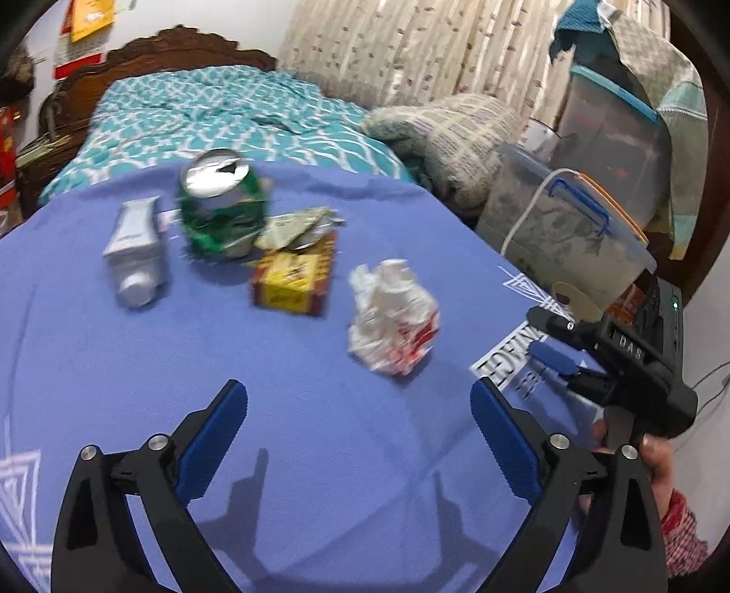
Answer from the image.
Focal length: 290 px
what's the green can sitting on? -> it's sitting on the blue cloth-covered surface.
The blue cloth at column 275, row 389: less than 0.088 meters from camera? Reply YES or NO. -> NO.
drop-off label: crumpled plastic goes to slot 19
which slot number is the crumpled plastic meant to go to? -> slot 19
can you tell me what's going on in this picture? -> a gripper reaches over a blue cloth with a can, a small box, a crumpled plastic item and other bits of packaging on it, with a bed and plastic tubs behind.
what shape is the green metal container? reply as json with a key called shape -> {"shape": "cylinder"}
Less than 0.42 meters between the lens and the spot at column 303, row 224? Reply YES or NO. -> YES.
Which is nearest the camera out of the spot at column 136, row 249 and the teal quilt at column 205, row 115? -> The spot at column 136, row 249.
